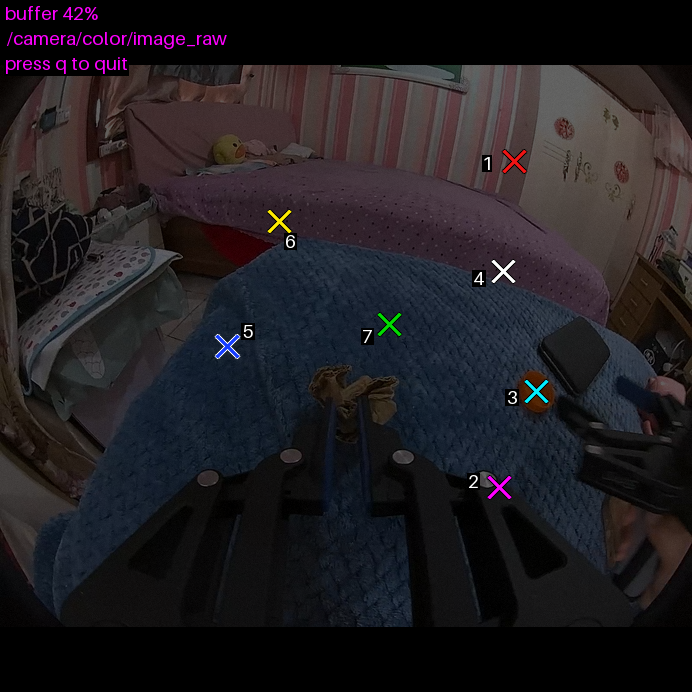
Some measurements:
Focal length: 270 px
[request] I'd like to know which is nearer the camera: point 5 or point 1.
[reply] point 5
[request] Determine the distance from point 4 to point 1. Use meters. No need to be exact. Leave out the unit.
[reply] 1.96
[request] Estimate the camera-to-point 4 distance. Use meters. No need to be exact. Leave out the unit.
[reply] 0.78
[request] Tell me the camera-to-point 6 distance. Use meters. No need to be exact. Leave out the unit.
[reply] 0.86
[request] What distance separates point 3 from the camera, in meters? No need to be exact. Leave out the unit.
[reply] 0.20
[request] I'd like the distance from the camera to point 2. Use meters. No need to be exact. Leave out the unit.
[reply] 0.05
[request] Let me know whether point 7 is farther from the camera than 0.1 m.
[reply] yes
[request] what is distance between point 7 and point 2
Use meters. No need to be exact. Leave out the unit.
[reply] 0.19
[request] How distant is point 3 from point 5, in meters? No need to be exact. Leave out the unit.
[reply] 0.27
